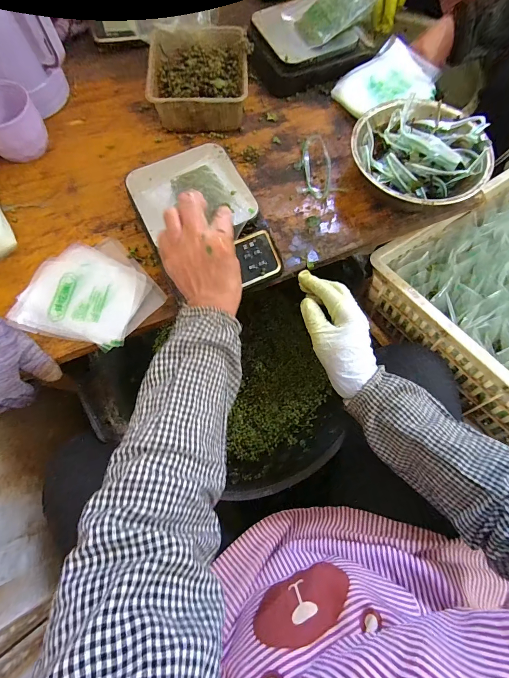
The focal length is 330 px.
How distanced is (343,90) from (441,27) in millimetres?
257

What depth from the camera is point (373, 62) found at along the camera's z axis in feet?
1.830

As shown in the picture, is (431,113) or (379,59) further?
(379,59)

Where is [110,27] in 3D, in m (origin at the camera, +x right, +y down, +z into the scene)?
(-0.255, -0.554, 0.584)

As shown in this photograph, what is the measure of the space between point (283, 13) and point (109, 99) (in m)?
0.331

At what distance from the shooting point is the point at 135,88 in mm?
587

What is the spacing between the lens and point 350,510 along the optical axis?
40.8 centimetres

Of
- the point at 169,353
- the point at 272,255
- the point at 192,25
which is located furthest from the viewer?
the point at 192,25

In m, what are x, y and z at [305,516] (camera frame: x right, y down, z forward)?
(0.065, 0.227, 0.420)

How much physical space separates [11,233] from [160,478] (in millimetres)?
441

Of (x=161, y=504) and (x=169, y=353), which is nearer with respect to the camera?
(x=161, y=504)

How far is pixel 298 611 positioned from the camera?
0.316 m

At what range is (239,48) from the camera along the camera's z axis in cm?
52.7

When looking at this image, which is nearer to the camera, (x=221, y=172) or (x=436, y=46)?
(x=221, y=172)

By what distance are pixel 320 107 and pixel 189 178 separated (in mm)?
308

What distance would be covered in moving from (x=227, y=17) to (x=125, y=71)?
0.225 m

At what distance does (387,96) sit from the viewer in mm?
551

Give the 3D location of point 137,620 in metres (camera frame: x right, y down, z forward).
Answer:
(-0.063, 0.152, 0.177)

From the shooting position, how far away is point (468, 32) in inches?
24.31

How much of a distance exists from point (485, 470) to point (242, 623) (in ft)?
0.921

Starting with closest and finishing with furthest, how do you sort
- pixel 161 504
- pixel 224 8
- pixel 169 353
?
1. pixel 161 504
2. pixel 169 353
3. pixel 224 8

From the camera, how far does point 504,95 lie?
657 mm

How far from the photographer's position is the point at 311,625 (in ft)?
1.002
